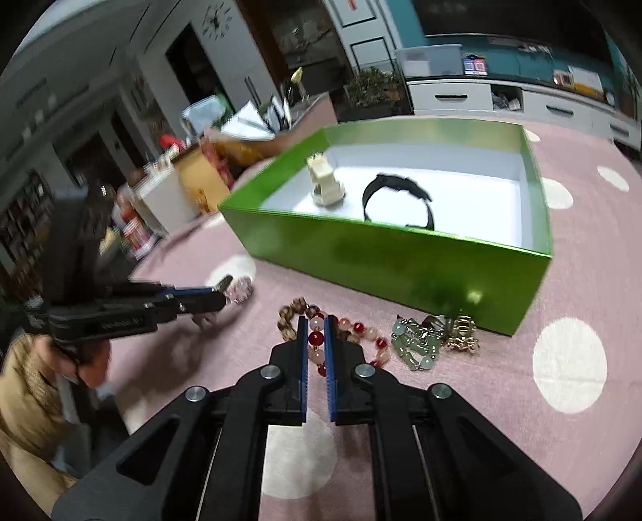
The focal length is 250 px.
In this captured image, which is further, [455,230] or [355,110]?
[355,110]

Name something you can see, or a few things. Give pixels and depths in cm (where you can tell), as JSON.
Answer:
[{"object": "red-and-white bead bracelet", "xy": [353, 331]}, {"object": "gold trinket", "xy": [462, 335], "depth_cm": 12.4}, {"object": "black watch", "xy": [397, 200], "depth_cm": 25.7}, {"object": "open green box", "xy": [401, 257], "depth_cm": 13.2}, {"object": "pink dotted cloth", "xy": [582, 281]}, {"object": "cream watch", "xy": [327, 184], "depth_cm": 26.2}]

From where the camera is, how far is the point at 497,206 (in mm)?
196

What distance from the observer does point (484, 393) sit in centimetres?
10.4

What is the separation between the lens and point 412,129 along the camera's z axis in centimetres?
25.3

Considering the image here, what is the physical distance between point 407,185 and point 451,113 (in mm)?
1735

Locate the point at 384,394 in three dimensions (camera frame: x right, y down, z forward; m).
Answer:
(0.020, 0.040, 0.064)

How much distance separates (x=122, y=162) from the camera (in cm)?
340.1

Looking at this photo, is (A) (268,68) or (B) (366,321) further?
(A) (268,68)

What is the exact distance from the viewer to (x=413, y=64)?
1.197 m

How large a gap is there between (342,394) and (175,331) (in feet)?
0.785

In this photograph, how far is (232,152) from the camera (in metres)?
0.460

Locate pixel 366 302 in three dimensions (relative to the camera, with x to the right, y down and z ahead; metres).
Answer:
(0.038, 0.032, 0.184)

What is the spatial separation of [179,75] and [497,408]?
436.8cm

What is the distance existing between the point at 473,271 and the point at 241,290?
0.195m

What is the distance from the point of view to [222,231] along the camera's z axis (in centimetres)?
36.3

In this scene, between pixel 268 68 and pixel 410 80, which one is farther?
pixel 268 68

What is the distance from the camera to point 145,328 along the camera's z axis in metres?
0.131
